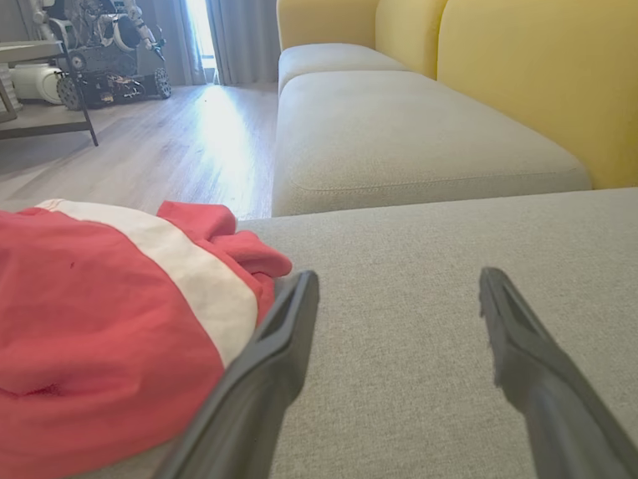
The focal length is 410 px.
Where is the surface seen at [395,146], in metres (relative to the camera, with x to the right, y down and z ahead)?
(0.137, -0.164, 0.717)

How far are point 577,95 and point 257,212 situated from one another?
99.7 cm

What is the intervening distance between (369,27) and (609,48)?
7.549ft

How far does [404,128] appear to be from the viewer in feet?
2.616

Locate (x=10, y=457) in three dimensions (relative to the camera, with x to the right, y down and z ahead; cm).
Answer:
(-14.5, 10.4, 21.2)

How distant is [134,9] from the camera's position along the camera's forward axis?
307.9cm

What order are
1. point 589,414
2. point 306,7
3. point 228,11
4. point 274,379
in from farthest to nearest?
point 228,11
point 306,7
point 274,379
point 589,414

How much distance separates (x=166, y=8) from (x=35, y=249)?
383.9 cm

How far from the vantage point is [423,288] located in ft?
1.041

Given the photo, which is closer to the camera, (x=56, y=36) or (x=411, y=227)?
(x=411, y=227)

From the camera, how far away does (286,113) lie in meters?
1.083

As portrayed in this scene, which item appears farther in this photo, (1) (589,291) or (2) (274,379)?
(1) (589,291)

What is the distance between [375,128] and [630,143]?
1.522 ft

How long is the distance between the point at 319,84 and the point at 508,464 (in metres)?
1.268

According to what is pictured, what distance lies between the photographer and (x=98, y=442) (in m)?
0.208

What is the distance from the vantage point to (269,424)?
0.252ft

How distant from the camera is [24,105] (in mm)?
3256

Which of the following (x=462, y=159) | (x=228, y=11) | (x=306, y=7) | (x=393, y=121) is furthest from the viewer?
(x=228, y=11)

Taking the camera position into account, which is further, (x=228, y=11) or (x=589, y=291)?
(x=228, y=11)

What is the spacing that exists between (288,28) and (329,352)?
9.632 ft

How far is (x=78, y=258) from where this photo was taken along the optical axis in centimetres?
22.6

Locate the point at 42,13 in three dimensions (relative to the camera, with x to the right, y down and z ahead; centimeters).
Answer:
(-188.5, -155.1, 311.2)

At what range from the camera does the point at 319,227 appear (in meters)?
0.444
